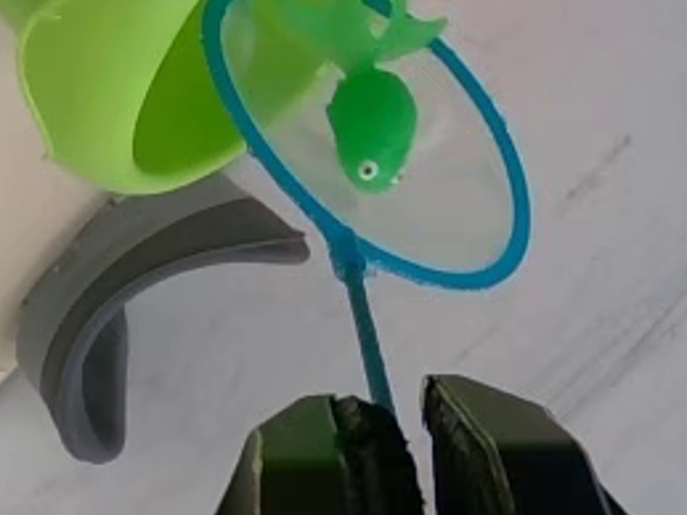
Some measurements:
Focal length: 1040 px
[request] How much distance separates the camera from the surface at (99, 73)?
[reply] 15.6 cm.
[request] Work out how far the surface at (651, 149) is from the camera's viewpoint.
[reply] 60.9 cm.
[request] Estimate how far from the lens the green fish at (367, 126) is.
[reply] 17.1 cm.
